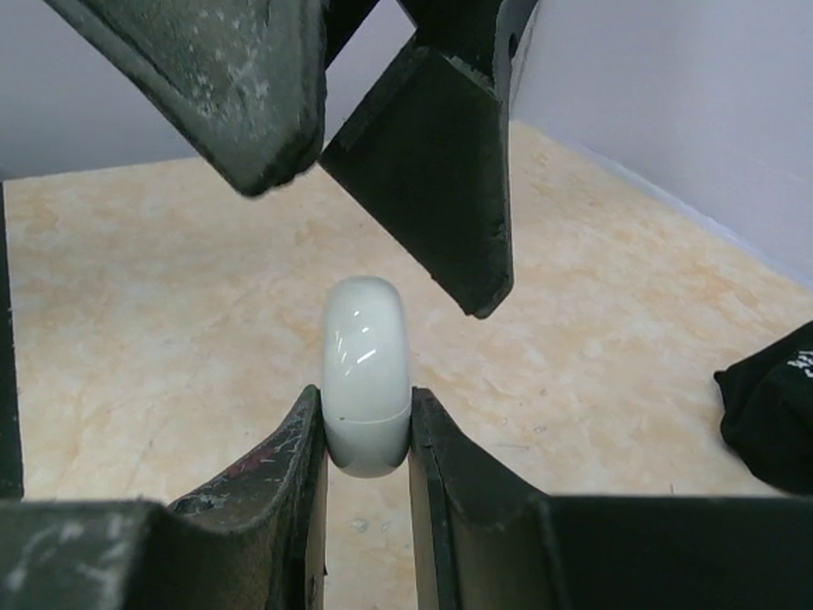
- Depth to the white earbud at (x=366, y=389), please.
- Around 0.115 m
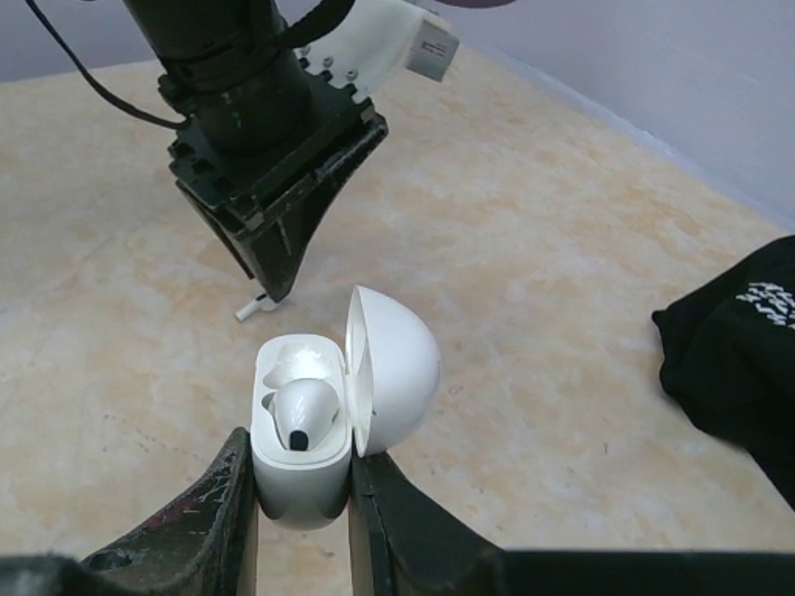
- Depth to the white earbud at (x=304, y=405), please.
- Around 0.120 m
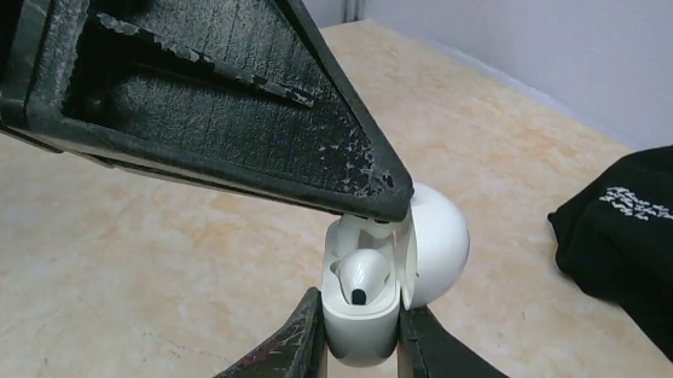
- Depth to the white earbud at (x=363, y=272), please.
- Around 0.120 m
